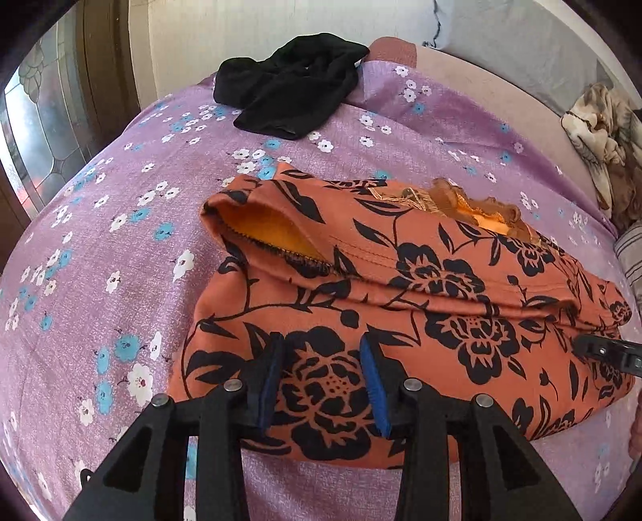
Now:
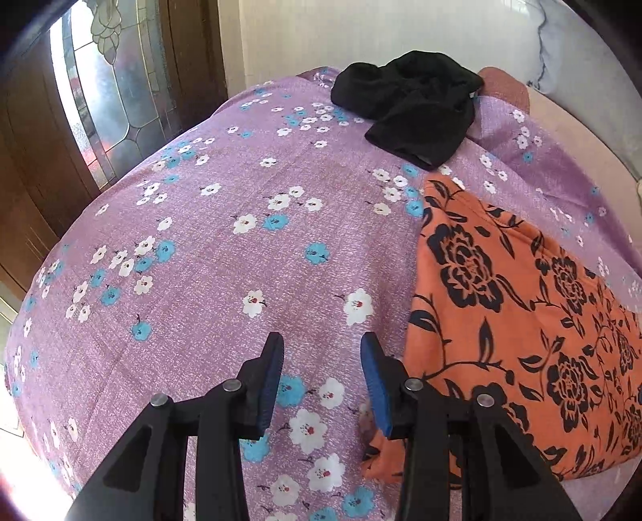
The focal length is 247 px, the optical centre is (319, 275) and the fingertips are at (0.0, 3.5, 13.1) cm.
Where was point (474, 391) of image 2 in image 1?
[290, 338]
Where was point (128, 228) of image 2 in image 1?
[44, 247]
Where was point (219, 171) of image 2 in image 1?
[110, 184]
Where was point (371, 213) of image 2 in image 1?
[218, 187]
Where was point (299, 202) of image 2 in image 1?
[161, 194]
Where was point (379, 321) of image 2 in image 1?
[201, 275]
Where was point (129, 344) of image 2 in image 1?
[40, 335]
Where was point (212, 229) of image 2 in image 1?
[96, 232]
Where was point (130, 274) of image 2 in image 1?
[42, 282]
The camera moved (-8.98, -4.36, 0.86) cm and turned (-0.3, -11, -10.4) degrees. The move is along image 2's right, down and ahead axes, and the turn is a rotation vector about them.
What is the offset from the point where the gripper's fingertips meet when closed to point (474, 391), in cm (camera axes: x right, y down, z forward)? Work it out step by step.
In image 1: (290, 338)
Lens distortion: too large to triangulate
Depth by eye ≈ 11.6 cm
Right of the camera ≈ 9.4 cm
Down from the camera ≈ 7.0 cm
From the fingertips = (right, down, depth) - fingertips = (9.4, 7.0, 11.6) - (0.0, 3.5, 13.1) = (9.4, 3.5, -1.5) cm
Is that point where the fingertips would close? no
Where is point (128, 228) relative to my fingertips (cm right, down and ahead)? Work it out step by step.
In image 1: (44, 247)
Lens distortion: too large to triangulate
Depth by eye ≈ 21.5 cm
Right of the camera ≈ -21.9 cm
Down from the camera ≈ -5.5 cm
From the fingertips = (right, down, depth) - fingertips = (-21.9, -5.5, 21.5) - (0.0, 3.5, 13.1) = (-21.9, -9.0, 8.4) cm
Is that point where the fingertips would close? no
